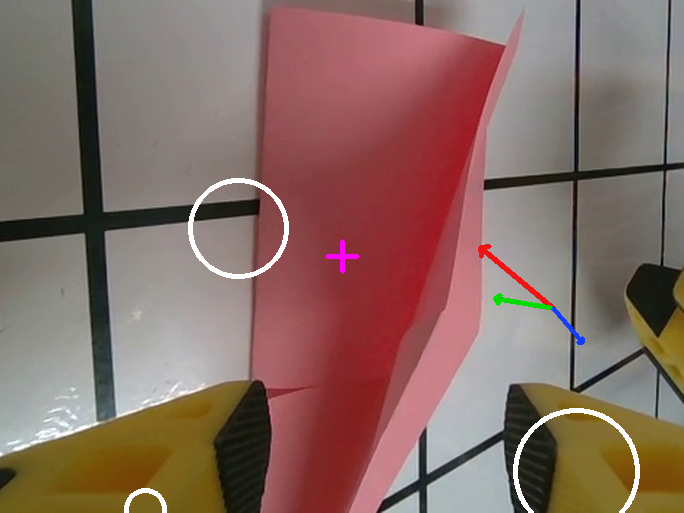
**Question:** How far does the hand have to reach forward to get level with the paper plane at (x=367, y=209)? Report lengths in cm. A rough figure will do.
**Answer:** 8 cm

